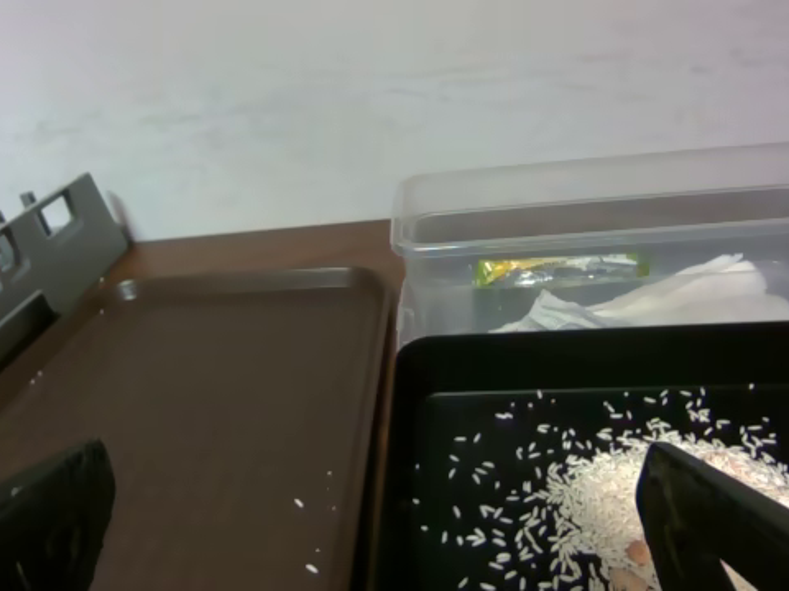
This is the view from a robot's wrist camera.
What distance along the pointing axis separates the jaws from the tray near (206, 370)?
(1) 69 millimetres (2) 138 millimetres (3) 34 millimetres (4) 276 millimetres
4
Does the tray near (206, 370) sit on the left-hand side of the gripper in this picture?
(1) Yes (2) No
1
